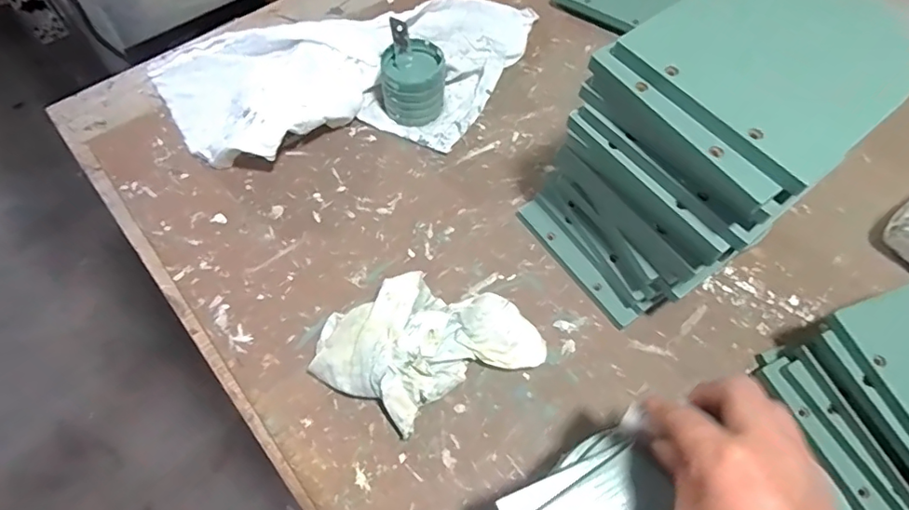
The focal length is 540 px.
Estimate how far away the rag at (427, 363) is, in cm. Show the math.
Edge pixels: (336, 390), (505, 297)
Real size ≈ 16.2 cm
Size in pixels = √((505 - 336)² + (390 - 297)²) = 193 px
Distance = focal length · real size / size in pixels = 540 · 16.2 / 193 = 45.3 cm
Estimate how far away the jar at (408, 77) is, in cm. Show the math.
Edge pixels: (412, 39), (412, 126)
Real size ≈ 9.2 cm
Size in pixels = 126 - 39 = 87 px
Distance = focal length · real size / size in pixels = 540 · 9.2 / 87 = 57.1 cm
